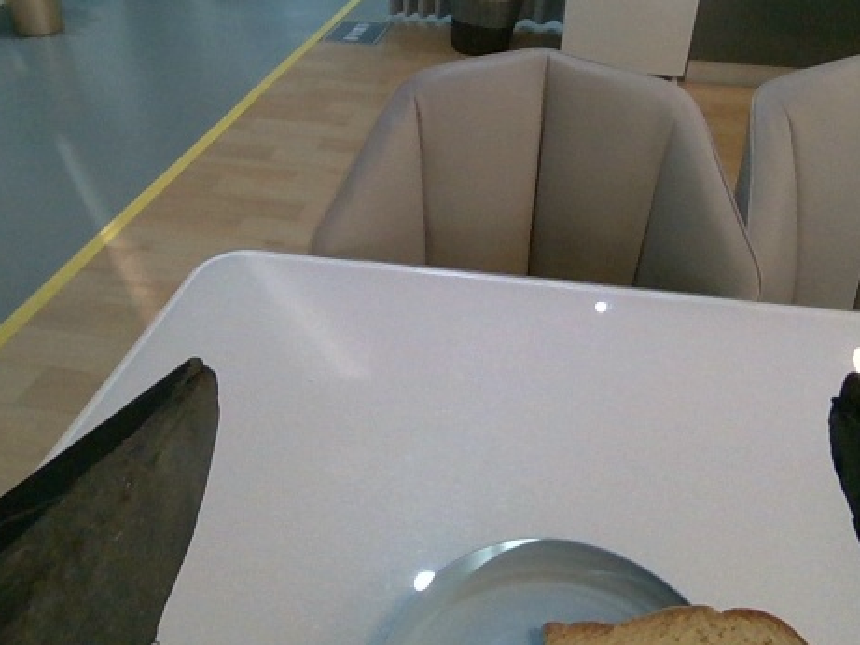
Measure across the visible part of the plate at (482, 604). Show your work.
Actual size ≈ 15.9 cm
Edge pixels: (403, 604), (681, 604)
Size in the image = 681 - 403 = 278 px
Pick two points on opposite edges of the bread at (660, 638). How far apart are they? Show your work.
Actual size ≈ 13.2 cm
Edge pixels: (543, 638), (803, 638)
Size in the image = 803 - 543 = 260 px
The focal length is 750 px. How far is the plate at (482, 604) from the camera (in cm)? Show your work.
Depth = focal length × actual size / size in the image = 750 × 15.9 / 278 = 42.9 cm
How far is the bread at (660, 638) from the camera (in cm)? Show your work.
Depth = focal length × actual size / size in the image = 750 × 13.2 / 260 = 38.1 cm
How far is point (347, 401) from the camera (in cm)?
60.6
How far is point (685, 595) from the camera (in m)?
0.443
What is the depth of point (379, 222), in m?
0.810
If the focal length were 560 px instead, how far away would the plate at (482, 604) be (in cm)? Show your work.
Depth = focal length × actual size / size in the image = 560 × 15.9 / 278 = 32.0 cm
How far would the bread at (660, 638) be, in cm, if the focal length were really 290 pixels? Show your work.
Depth = focal length × actual size / size in the image = 290 × 13.2 / 260 = 14.7 cm
